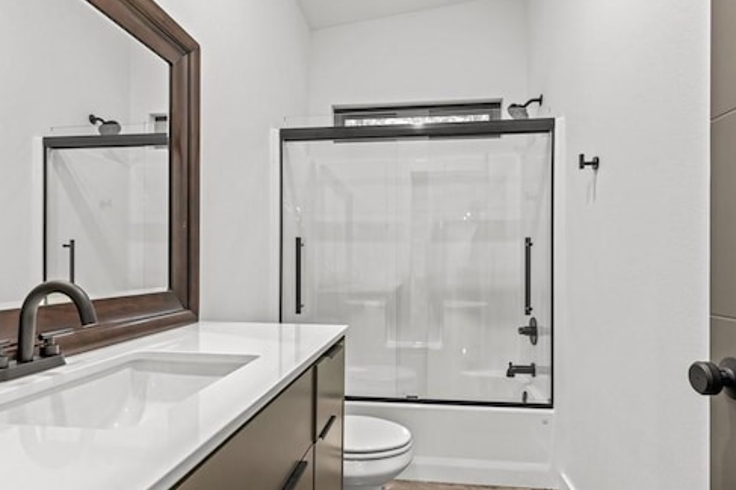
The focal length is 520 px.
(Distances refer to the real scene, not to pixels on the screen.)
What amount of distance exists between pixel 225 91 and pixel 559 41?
166cm

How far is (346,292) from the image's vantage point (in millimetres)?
2860

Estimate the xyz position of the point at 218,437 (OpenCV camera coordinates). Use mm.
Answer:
(-192, 248, 652)

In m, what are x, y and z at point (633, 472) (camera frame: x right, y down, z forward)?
(0.84, 0.72, 1.60)

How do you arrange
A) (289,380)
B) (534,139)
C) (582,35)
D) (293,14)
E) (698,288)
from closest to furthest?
(289,380) < (698,288) < (582,35) < (534,139) < (293,14)

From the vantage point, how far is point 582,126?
7.26 ft

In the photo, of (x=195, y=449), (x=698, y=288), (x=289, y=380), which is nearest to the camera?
(x=195, y=449)

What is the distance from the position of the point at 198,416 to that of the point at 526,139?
7.96 ft

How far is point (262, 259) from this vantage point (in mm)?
2586

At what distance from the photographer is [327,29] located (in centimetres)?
374

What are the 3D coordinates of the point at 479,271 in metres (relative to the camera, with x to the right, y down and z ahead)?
(0.60, 0.14, 2.77)

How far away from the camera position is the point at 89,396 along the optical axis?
0.99 m

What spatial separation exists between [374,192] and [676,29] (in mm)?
1717

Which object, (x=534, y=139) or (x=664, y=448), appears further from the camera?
(x=534, y=139)

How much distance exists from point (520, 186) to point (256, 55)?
1.49m

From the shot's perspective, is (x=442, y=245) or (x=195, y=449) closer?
(x=195, y=449)

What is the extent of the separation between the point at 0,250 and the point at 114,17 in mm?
724

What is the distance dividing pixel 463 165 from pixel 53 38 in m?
2.03

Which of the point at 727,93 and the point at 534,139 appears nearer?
the point at 727,93

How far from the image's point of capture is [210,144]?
77.0 inches

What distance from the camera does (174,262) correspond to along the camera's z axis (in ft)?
5.56

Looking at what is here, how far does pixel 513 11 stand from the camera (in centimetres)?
352

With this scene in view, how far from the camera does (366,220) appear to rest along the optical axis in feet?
9.44
